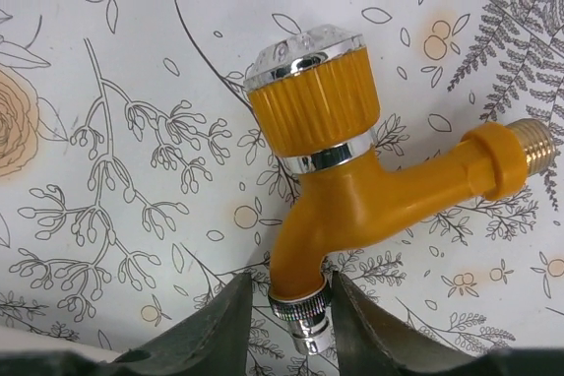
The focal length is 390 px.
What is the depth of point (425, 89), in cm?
14.3
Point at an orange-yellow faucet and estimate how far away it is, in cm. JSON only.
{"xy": [310, 86], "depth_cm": 10.4}
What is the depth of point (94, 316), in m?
0.15
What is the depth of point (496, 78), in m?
0.14
